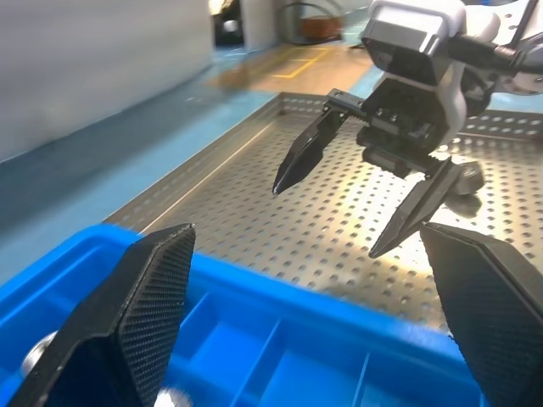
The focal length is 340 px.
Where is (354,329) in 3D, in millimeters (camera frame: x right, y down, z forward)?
(47, 72, 193)

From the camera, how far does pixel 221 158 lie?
497mm

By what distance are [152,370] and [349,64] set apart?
90.1cm

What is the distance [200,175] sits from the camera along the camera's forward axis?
0.458 m

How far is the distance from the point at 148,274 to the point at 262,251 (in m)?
0.265

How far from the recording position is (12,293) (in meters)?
0.230

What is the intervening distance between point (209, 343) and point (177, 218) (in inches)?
7.61

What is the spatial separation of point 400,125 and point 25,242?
1.358 feet

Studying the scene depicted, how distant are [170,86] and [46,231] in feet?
1.757

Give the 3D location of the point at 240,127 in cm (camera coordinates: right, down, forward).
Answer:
(-5.2, -12.6, 53.8)

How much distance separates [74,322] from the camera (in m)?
0.061

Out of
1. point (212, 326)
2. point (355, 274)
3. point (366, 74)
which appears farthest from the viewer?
point (366, 74)

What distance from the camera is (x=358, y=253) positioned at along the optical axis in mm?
316

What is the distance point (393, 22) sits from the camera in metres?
0.170

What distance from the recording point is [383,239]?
19.6 centimetres

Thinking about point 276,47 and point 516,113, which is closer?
point 516,113

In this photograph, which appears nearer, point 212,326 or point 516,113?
point 212,326

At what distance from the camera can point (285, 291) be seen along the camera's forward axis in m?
0.212

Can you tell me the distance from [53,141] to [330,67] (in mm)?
643

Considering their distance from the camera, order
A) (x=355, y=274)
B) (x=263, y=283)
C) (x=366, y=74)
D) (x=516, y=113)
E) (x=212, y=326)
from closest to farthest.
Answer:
(x=263, y=283)
(x=212, y=326)
(x=355, y=274)
(x=516, y=113)
(x=366, y=74)

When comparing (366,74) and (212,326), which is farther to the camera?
(366,74)

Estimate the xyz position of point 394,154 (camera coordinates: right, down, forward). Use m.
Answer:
(0.082, -0.035, 0.226)

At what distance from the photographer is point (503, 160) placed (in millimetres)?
429
